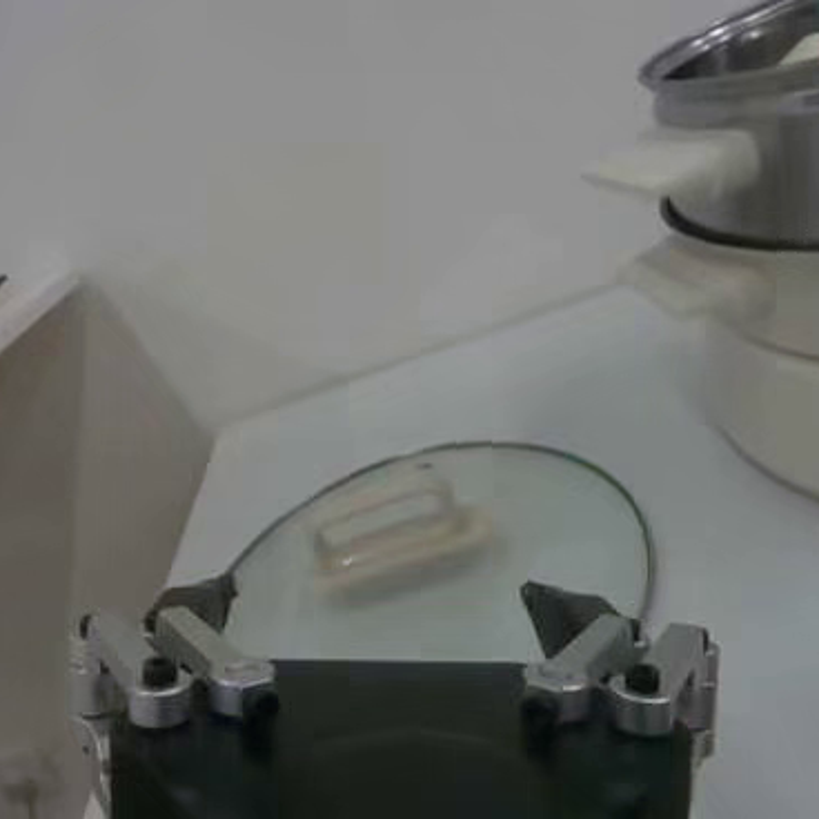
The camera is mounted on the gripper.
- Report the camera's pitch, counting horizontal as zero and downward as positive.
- approx. 27 deg
